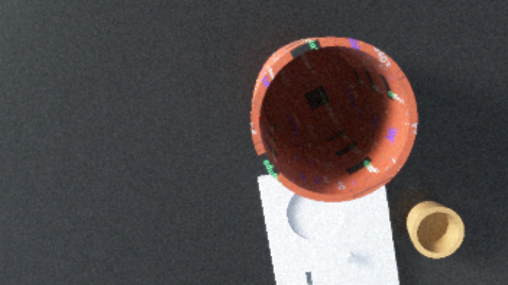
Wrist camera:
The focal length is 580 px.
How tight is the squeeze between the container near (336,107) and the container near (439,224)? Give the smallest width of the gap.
3.2 in
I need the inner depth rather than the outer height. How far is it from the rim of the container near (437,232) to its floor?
0.8 in
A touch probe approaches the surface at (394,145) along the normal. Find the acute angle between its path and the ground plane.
0°
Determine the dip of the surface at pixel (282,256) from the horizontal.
0°
